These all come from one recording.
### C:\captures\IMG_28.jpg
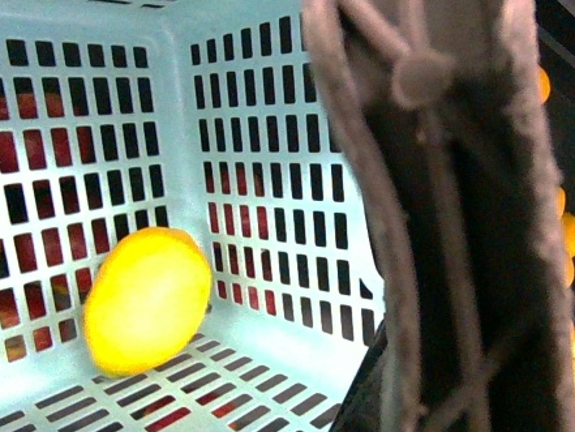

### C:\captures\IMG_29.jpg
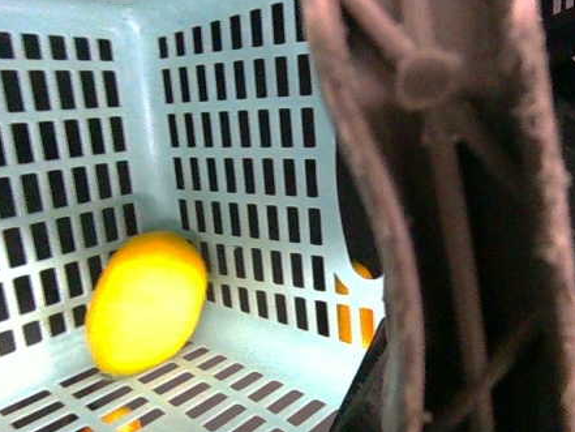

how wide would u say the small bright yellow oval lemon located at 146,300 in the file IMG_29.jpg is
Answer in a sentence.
The span of the small bright yellow oval lemon located at 146,300 in the file IMG_29.jpg from edge to edge is 61 mm.
